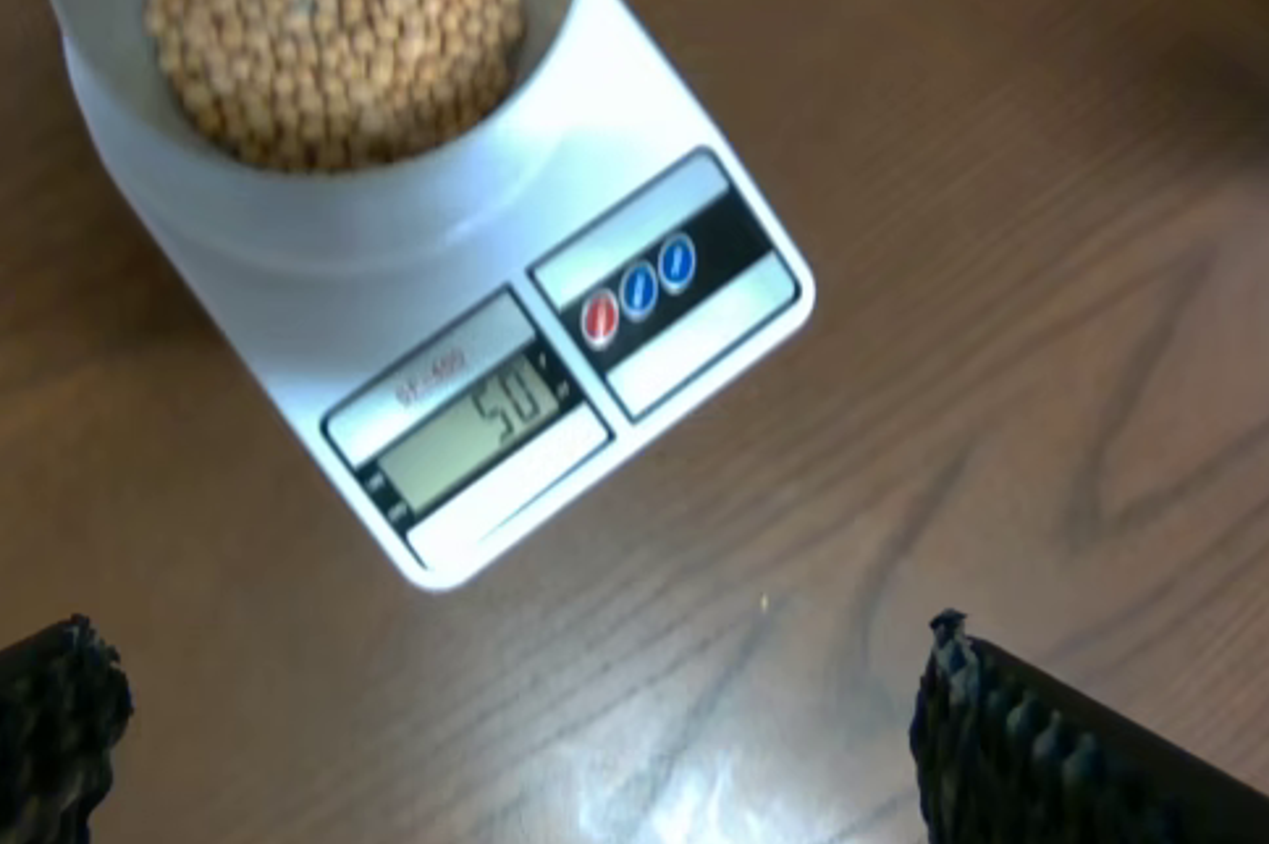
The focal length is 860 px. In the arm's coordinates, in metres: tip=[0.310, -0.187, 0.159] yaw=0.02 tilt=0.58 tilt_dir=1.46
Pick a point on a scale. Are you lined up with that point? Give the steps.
Scale: pixel (504, 294)
Going straight down, the gripper lands at: (477, 566)
Offset right in the picture ≈ 0.007 m
Offset up in the picture ≈ 0.077 m
Picture right, in the arm's axes = (cos(yaw), sin(yaw)) = (cos(0.02), sin(0.02)) = (1.000, 0.020)
Picture up, in the arm's axes = (-sin(yaw), cos(yaw)) = (-0.020, 1.000)
Move = offset right * picture right + offset up * picture up = 0.007 * (1.000, 0.020) + 0.077 * (-0.020, 1.000) = (0.005, 0.077) m
Goal = tip + move = (0.310, -0.187) + (0.005, 0.077) = (0.315, -0.110) m
Distance to move = sqrt(0.005^2 + 0.077^2) = 0.077 m
Lined up (within 0.02 m)? 0.077 >= 0.02, so no
